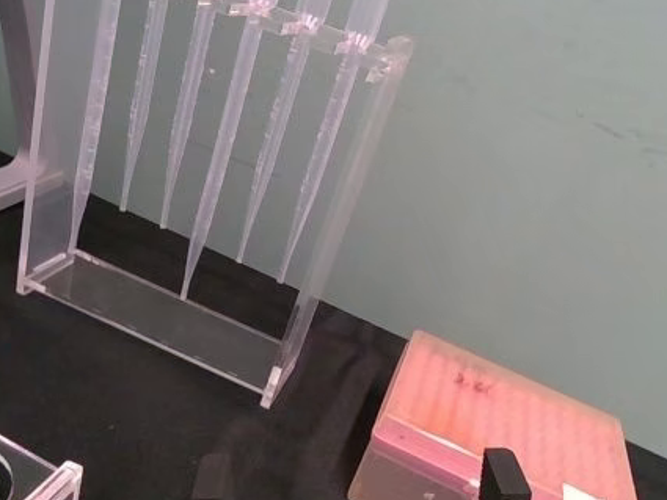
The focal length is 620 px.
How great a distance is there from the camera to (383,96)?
239mm

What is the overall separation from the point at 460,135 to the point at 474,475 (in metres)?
0.404

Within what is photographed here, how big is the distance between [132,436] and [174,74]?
1.771ft

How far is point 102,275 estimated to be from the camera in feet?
1.204

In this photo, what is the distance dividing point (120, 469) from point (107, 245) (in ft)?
0.641

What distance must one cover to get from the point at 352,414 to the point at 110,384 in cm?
12.2

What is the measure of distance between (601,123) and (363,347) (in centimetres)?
32.5

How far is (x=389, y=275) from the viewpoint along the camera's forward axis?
0.663m

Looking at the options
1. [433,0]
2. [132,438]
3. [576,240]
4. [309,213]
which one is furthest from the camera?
[576,240]

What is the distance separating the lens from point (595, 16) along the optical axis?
0.508 m

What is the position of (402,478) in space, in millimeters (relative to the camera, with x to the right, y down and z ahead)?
(27, 91, 244)

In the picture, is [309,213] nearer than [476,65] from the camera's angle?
Yes

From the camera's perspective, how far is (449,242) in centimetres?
62.4

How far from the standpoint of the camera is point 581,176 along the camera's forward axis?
561 mm

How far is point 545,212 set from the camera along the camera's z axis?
583 mm

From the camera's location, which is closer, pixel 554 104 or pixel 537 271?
pixel 554 104

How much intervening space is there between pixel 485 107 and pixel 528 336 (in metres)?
0.237

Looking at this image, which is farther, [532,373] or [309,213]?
[532,373]

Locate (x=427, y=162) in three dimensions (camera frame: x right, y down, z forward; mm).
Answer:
(90, -84, 598)

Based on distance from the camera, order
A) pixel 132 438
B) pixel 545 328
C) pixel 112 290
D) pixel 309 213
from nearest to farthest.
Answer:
pixel 132 438
pixel 309 213
pixel 112 290
pixel 545 328

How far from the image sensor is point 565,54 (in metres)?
0.526

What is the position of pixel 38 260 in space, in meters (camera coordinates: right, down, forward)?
(-0.166, 0.006, 0.341)

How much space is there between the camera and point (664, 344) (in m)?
0.597
